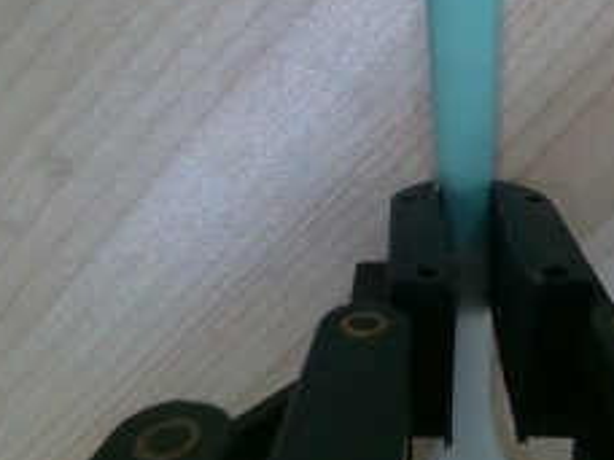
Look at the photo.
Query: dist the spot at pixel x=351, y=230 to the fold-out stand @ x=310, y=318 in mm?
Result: I can't spot any fold-out stand.
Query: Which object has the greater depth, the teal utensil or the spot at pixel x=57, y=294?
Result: Of the two, the teal utensil and the spot at pixel x=57, y=294, the farther is the spot at pixel x=57, y=294.
